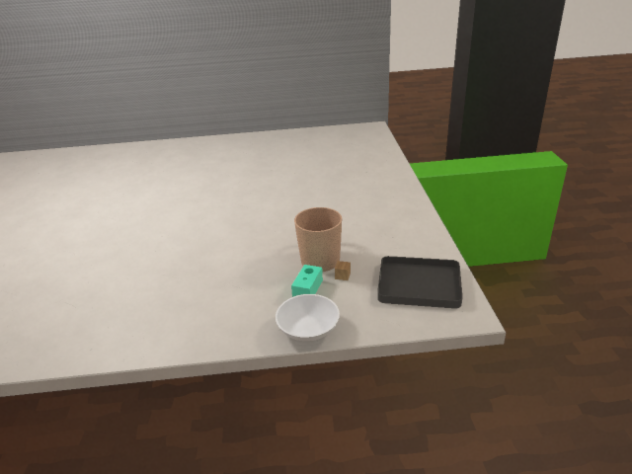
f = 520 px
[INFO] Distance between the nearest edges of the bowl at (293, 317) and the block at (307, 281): 1.3 cm
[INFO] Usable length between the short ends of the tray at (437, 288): 14.9 cm
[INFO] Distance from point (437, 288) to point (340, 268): 19.0 cm
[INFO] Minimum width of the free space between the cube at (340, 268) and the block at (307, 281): 2.4 cm
